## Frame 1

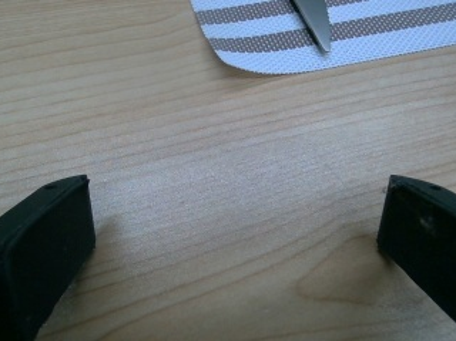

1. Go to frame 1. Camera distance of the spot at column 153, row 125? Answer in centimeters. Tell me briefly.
Around 11.7 centimetres.
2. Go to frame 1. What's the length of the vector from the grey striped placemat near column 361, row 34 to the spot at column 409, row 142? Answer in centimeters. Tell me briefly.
It comes to 5.8 centimetres.
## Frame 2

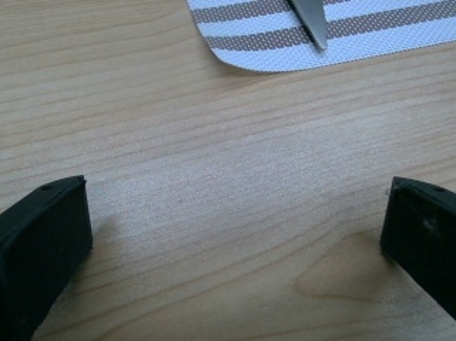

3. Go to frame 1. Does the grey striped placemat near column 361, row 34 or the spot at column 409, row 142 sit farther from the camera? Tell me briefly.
I'd go with the grey striped placemat near column 361, row 34.
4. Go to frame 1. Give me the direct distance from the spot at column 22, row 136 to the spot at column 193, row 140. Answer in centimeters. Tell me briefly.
Just about 6.5 centimetres.
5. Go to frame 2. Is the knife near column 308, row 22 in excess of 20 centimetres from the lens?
no
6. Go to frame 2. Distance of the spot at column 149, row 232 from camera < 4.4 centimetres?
no
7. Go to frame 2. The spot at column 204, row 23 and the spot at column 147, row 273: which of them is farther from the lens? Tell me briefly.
That would be the spot at column 204, row 23.
